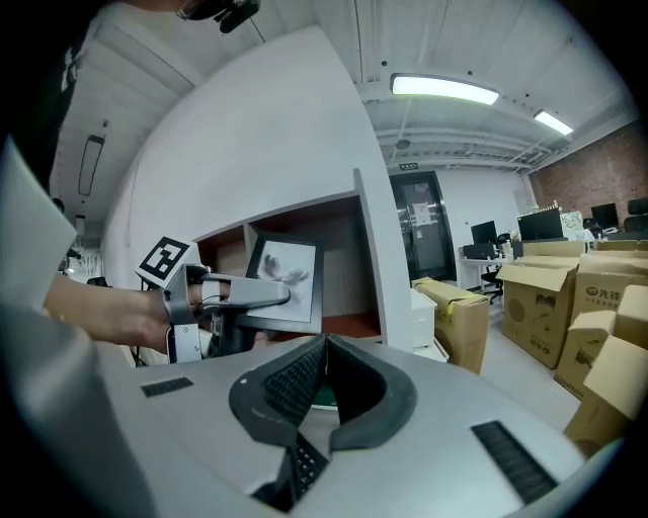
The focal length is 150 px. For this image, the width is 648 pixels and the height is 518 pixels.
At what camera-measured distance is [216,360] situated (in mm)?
61

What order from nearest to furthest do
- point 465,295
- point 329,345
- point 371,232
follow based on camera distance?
point 329,345, point 371,232, point 465,295

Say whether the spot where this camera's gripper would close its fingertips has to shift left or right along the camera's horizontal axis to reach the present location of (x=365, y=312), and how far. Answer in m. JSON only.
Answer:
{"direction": "right", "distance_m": 0.112}

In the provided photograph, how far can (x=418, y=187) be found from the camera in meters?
2.79

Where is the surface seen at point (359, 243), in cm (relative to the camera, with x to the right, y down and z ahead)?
(9.0, -4.1, 39.5)

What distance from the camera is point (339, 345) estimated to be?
90 mm

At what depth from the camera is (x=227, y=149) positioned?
1.596 feet

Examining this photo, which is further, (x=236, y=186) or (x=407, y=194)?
(x=407, y=194)

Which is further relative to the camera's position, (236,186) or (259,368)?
(236,186)

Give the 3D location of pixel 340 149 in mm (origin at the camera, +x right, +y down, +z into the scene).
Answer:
(45, -331, 401)

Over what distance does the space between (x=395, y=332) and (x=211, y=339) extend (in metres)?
0.43

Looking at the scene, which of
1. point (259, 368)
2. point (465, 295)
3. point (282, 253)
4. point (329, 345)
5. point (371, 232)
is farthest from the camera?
point (465, 295)

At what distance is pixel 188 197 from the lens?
1.767 feet

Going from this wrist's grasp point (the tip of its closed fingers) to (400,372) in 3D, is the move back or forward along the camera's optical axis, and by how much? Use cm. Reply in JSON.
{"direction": "back", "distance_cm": 5.1}

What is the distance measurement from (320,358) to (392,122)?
256.7cm

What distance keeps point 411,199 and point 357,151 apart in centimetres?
311.9

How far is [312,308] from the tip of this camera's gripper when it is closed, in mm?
95

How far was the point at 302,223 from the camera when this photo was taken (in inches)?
15.49

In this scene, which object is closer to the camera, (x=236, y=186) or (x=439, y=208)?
(x=236, y=186)

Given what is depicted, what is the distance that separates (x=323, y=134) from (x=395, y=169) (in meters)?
2.74

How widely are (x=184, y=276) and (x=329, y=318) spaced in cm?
34.8

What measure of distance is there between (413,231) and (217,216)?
10.737 feet

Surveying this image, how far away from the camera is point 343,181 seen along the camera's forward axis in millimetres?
404

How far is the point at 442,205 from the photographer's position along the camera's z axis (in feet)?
8.80

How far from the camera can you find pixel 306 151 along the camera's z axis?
1.384 feet

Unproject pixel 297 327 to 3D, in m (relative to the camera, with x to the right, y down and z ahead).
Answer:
(-0.036, 0.087, 0.183)

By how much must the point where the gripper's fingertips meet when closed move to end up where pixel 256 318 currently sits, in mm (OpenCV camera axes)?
(-81, 23, 71)
